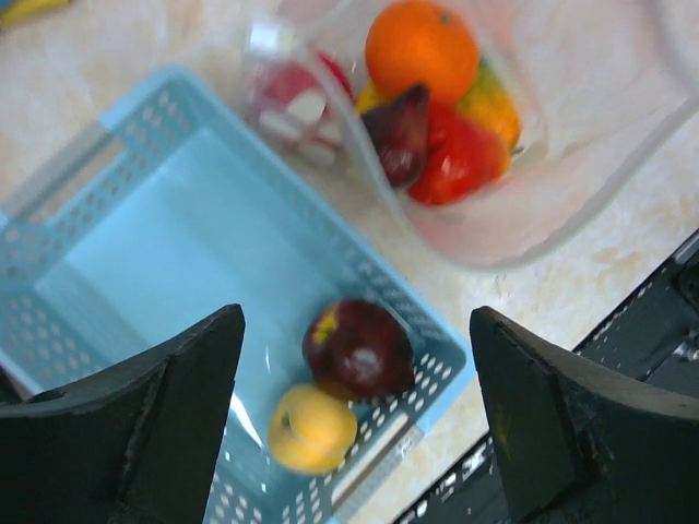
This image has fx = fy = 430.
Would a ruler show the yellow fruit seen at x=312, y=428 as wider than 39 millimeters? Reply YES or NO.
YES
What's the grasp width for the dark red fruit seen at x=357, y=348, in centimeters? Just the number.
8.2
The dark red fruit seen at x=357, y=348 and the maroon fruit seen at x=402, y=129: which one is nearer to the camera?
maroon fruit
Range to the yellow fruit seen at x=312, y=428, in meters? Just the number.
0.302
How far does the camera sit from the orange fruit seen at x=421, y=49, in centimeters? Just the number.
26.4
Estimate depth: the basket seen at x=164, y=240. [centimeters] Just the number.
35.3
